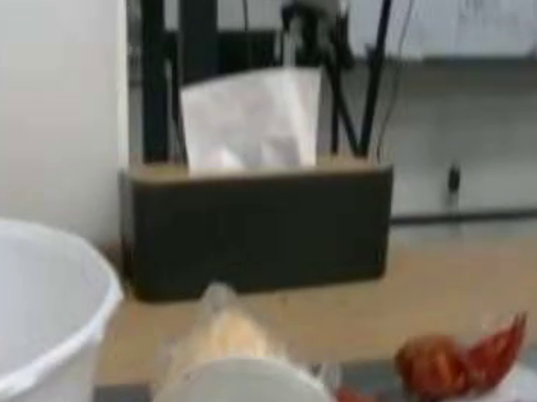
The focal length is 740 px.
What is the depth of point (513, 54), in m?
2.728
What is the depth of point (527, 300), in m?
0.649
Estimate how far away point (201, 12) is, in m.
0.823
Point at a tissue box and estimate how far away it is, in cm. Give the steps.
Location: (280, 229)
Opposite edges: (122, 234), (388, 223)
Span in the image = sqrt((388 - 122)**2 + (234 - 223)**2) = 266 px
Physical span ~ 24.2 cm
Depth = focal length * physical span / span in the image = 740 * 24.2 / 266 = 67.3 cm
